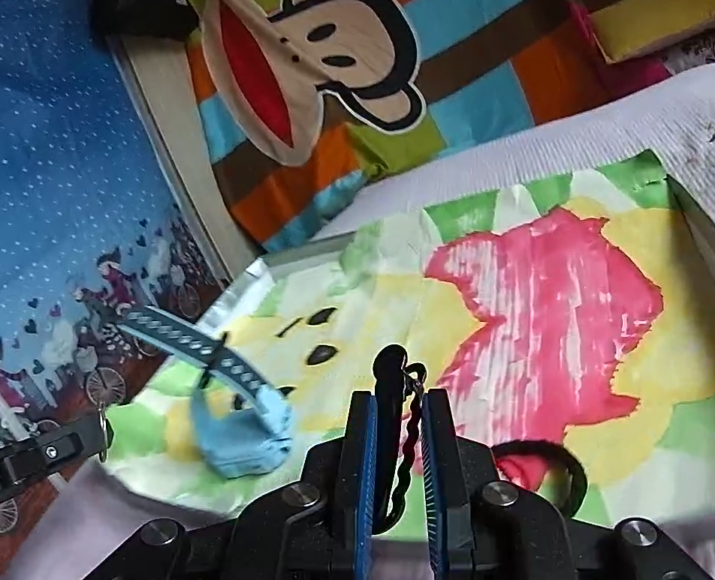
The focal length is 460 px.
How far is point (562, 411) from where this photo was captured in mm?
186

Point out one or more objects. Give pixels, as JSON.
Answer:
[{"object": "black hair tie", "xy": [553, 457]}, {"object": "twisted dark cord", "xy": [407, 457]}]

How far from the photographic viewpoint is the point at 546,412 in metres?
0.190

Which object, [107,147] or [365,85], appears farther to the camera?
[365,85]

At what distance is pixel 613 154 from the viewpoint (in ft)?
1.096

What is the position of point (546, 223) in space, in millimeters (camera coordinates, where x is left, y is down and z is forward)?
(-128, -45, 295)

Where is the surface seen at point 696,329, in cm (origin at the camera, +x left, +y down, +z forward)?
(-16.5, 2.0, 18.1)

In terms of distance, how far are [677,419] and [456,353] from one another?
12.9 cm

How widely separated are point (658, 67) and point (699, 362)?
1011mm

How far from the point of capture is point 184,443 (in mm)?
273

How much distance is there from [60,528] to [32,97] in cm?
99.4

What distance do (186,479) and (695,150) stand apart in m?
0.434

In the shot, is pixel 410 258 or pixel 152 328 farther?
pixel 410 258

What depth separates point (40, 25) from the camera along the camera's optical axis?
32.38 inches

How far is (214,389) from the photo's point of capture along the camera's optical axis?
1.033 feet

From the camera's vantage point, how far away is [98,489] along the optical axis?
254 mm

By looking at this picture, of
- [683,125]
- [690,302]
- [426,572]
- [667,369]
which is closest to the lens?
[426,572]

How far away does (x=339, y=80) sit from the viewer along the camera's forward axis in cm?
131.5
